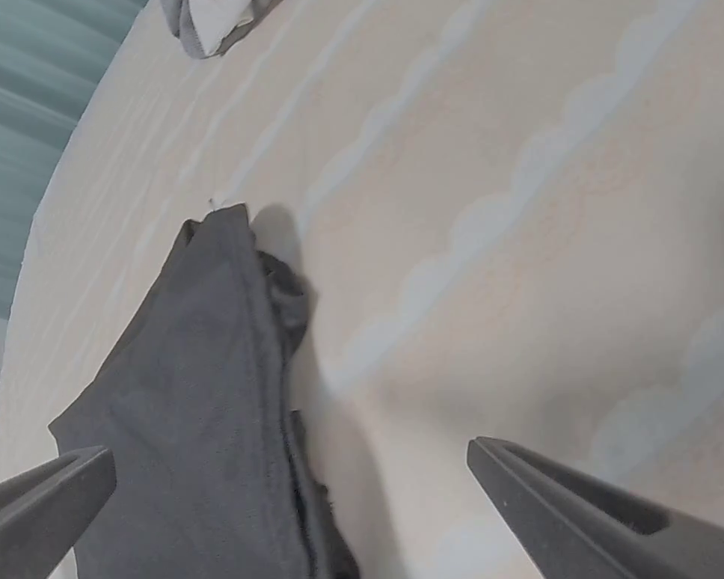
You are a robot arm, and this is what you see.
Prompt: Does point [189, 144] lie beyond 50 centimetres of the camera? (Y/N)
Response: N

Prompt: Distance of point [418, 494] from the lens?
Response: 12.0 centimetres

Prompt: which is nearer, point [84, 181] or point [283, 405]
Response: point [283, 405]

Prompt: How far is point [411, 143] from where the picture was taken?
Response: 15.5 centimetres

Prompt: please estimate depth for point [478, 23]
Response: 14.6 centimetres

